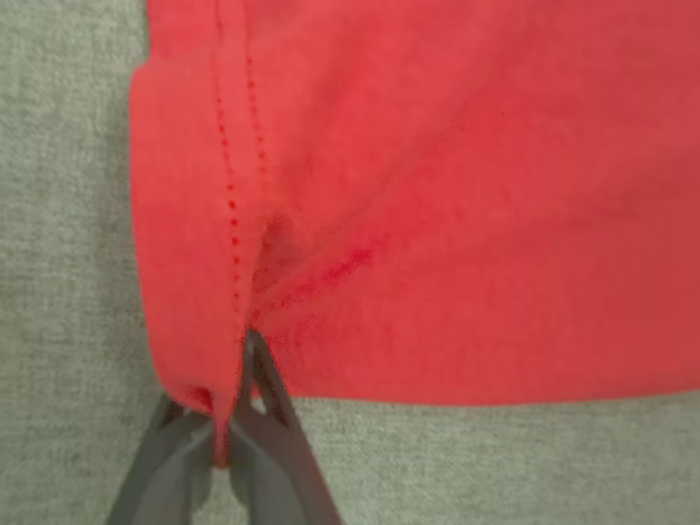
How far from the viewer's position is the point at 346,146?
0.327ft

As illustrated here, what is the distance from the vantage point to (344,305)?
4.02 inches

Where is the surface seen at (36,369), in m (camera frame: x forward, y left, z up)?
(0.075, 0.048, -0.016)

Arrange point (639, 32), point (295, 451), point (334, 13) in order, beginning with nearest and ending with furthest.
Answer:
point (295, 451) < point (334, 13) < point (639, 32)

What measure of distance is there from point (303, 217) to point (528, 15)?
2.70 inches

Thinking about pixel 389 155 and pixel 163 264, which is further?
pixel 389 155

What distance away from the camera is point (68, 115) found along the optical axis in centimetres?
7.9

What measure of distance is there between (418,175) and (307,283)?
31 millimetres

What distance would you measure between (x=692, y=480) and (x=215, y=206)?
0.127 meters

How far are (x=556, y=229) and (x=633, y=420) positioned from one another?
0.046 metres

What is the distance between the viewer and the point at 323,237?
0.097 metres

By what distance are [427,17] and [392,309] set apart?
0.183 ft

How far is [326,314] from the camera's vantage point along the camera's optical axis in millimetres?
100

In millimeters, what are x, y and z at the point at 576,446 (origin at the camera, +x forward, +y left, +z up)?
(125, -46, -38)

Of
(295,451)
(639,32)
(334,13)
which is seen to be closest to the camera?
(295,451)

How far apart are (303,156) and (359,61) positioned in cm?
2.2

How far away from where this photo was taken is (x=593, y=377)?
128 mm

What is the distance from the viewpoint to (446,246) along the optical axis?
0.112 m

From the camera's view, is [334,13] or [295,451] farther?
[334,13]

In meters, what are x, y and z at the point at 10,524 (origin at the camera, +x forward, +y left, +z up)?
(0.074, 0.053, -0.042)

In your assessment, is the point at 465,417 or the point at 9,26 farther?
the point at 465,417

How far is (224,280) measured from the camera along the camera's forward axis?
0.081 meters

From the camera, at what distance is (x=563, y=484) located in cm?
12.3
